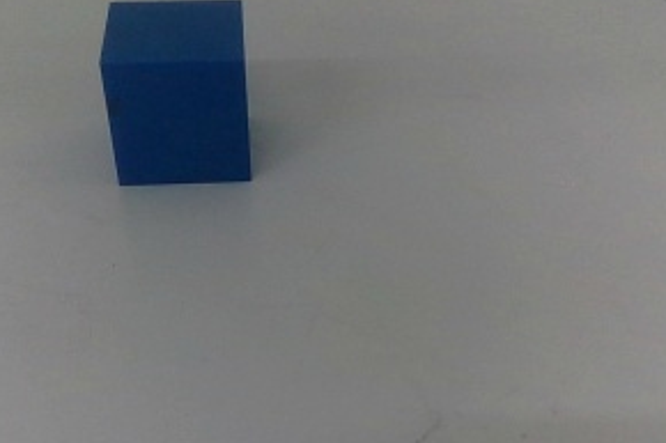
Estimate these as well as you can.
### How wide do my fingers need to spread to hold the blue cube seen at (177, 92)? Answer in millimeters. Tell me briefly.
The blue cube seen at (177, 92) measures 51 mm across.

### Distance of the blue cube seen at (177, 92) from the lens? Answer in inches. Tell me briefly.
The camera is separated from the blue cube seen at (177, 92) by 14.6 in.

